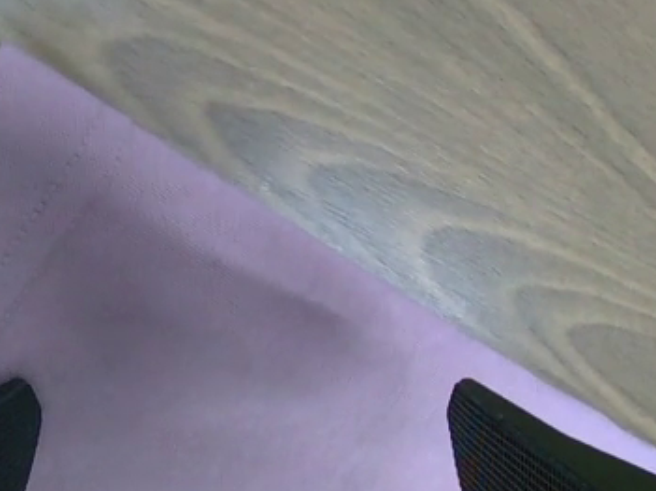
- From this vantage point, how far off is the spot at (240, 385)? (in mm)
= 167
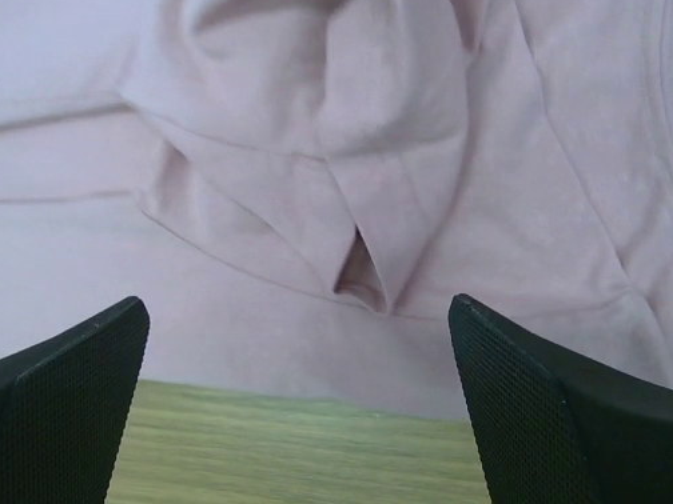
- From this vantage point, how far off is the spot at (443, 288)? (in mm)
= 221
